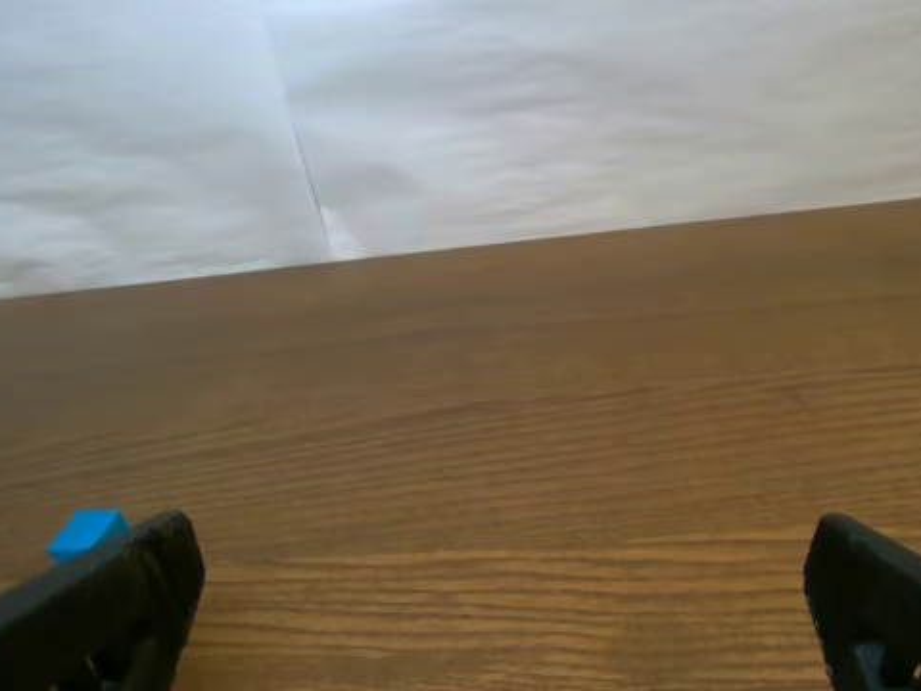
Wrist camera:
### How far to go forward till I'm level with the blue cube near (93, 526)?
17.2 centimetres.

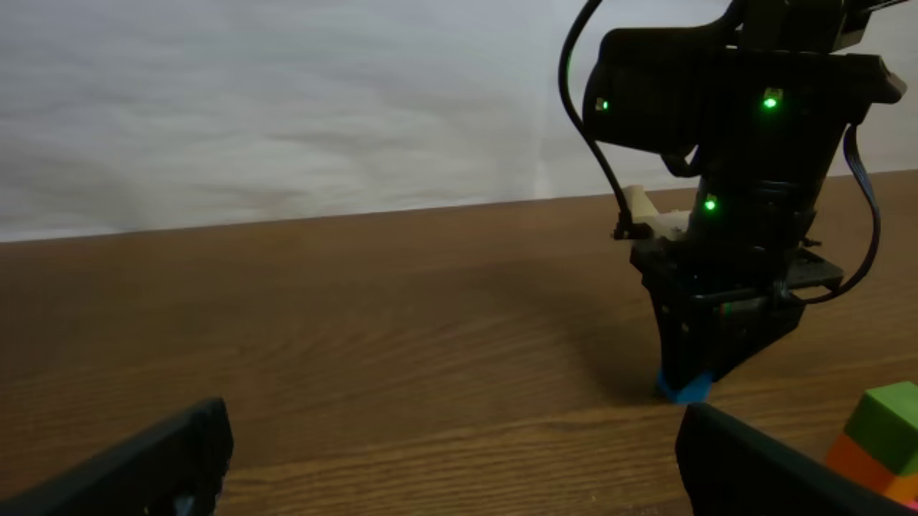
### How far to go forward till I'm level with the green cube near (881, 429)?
10.6 centimetres.

